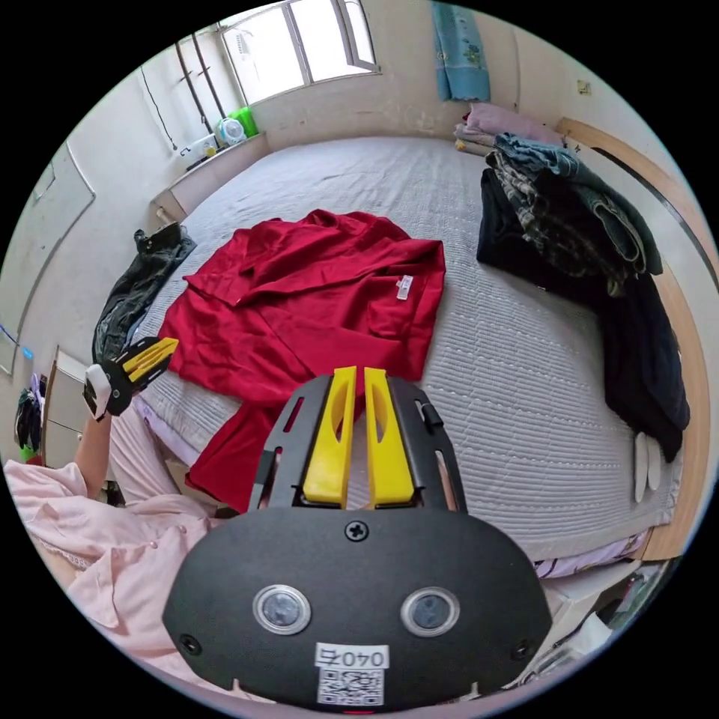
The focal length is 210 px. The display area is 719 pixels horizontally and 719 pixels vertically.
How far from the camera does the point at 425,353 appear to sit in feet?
0.974

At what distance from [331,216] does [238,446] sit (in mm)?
522

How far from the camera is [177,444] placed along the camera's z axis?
31.1 centimetres

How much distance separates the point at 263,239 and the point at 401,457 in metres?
0.570

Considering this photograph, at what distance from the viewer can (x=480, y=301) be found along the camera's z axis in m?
0.331

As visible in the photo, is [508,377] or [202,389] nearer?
[508,377]

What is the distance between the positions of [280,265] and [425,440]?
430 mm

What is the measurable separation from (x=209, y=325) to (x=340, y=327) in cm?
29.3

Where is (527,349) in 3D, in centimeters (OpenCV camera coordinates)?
(27.7, -3.0, 28.4)

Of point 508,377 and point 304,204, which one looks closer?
point 508,377

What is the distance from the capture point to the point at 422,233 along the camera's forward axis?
1.391 feet

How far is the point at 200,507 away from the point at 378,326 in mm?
562

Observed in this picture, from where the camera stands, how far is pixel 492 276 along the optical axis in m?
0.350

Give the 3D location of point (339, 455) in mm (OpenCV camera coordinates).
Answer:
(-7, 31, 70)

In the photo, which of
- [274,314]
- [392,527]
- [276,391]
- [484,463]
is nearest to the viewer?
[392,527]

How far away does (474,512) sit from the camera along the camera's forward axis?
211mm

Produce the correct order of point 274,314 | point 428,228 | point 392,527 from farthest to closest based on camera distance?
point 428,228 → point 274,314 → point 392,527

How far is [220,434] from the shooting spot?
290 mm

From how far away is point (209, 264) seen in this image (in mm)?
495

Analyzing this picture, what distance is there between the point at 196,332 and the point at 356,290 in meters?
0.355

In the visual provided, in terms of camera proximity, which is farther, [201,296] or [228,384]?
[201,296]

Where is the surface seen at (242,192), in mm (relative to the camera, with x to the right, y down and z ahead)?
(-632, -928, 782)

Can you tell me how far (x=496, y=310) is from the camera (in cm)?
31.9
